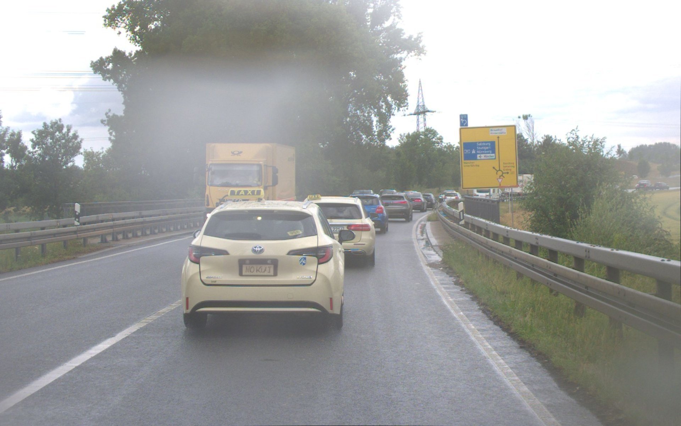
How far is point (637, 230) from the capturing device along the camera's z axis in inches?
1076

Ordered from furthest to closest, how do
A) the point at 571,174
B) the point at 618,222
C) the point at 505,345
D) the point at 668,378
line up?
the point at 571,174, the point at 618,222, the point at 505,345, the point at 668,378

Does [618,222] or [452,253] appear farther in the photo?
[452,253]

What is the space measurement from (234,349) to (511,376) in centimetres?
305

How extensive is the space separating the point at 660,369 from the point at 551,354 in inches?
45.6

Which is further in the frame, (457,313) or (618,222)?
(618,222)

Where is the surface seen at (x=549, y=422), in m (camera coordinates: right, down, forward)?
(1.42, 1.42, 8.16)

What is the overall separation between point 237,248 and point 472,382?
11.6 ft

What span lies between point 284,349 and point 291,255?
3.36 ft

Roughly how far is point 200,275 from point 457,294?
23.7ft

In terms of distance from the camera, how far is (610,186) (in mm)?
27342

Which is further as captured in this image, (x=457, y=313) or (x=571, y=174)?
(x=571, y=174)

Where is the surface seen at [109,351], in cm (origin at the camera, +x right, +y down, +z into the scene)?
(-220, 137, 1166)

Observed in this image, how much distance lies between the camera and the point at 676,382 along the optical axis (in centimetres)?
959

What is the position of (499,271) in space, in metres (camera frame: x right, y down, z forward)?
(2.85, 1.10, 21.42)

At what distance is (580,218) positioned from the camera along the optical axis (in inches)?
1087

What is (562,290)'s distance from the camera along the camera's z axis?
13.5 metres

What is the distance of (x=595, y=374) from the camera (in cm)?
964

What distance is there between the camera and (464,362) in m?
11.1

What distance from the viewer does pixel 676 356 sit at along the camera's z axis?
995 centimetres

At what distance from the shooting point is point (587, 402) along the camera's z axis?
8.81m

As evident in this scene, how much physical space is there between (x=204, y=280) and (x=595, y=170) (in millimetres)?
17047

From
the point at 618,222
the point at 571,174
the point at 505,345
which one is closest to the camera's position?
the point at 505,345
